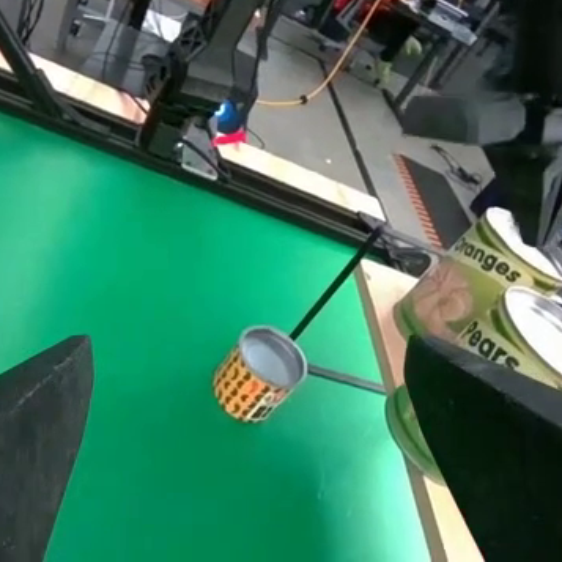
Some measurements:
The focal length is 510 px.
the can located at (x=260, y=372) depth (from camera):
42.2 cm
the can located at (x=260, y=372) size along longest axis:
8.4 cm
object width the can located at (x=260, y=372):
5.8 cm
